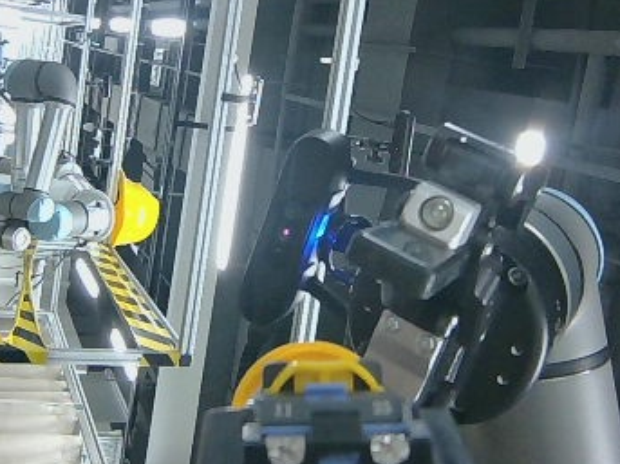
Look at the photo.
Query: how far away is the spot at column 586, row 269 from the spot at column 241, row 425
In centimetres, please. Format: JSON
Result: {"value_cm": 31.0}
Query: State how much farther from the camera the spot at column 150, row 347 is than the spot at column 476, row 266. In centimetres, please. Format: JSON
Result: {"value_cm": 180.8}
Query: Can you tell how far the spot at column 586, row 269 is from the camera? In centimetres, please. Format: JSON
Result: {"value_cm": 40.7}
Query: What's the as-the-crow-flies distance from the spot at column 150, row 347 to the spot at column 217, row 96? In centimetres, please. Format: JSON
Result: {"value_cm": 63.4}
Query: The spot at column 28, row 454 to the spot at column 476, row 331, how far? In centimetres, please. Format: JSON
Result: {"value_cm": 269.5}
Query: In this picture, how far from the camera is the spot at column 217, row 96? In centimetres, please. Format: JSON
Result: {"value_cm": 202.4}
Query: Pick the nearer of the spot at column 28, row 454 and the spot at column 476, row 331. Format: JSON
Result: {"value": "spot at column 476, row 331"}
